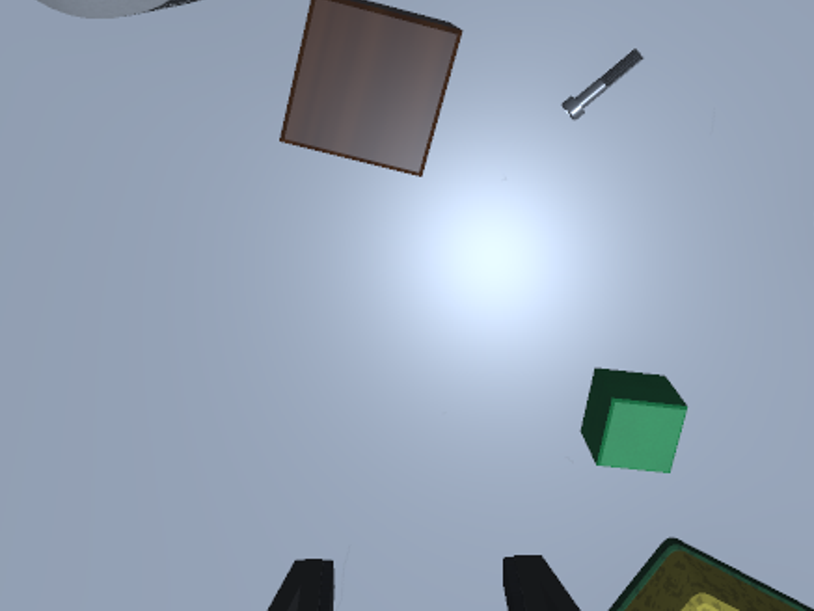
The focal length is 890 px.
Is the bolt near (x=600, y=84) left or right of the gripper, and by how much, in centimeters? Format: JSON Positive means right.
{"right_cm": 5.6}
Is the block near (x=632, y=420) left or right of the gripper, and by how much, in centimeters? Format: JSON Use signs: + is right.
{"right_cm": 6.9}
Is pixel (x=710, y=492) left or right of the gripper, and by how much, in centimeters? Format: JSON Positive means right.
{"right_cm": 10.4}
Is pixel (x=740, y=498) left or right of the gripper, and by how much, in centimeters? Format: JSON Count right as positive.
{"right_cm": 11.5}
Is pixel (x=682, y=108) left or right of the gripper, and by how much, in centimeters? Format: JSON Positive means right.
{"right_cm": 8.1}
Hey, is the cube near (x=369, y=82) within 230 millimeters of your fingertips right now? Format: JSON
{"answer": true}
